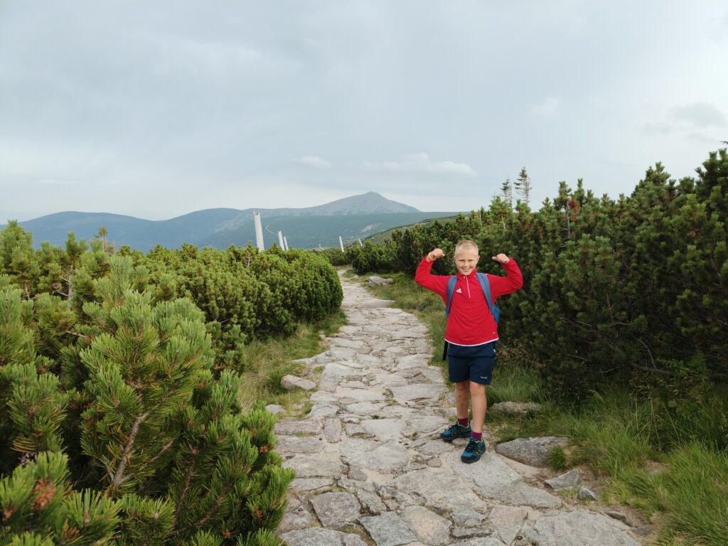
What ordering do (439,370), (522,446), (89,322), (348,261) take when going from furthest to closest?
(348,261), (439,370), (522,446), (89,322)

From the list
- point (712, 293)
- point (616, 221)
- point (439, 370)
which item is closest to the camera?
point (712, 293)

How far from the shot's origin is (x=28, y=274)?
418 cm

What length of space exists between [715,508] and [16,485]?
3230 millimetres

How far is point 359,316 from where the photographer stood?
10.4m

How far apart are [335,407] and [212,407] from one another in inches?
133

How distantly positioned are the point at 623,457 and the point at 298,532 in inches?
94.6

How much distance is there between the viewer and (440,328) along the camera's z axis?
26.9 ft

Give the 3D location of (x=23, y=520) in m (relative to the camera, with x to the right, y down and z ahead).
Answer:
(-0.90, 0.65, 1.08)

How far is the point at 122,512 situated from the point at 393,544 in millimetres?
1741

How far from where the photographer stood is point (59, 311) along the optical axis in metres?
2.18

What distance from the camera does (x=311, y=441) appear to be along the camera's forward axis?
414 centimetres

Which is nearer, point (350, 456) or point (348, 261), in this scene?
point (350, 456)

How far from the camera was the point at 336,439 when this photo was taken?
13.8ft

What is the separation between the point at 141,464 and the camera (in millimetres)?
1610

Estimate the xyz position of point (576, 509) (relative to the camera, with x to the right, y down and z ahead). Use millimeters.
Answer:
(1447, 1612, 2801)

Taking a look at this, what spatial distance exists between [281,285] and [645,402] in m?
5.96

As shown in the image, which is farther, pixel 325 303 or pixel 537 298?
pixel 325 303

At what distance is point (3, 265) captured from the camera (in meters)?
4.73

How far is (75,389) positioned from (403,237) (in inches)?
564

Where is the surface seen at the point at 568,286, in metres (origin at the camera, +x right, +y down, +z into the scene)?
(1.85, 0.13, 3.71)

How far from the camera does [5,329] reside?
1.53 meters

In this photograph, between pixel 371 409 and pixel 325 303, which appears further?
pixel 325 303
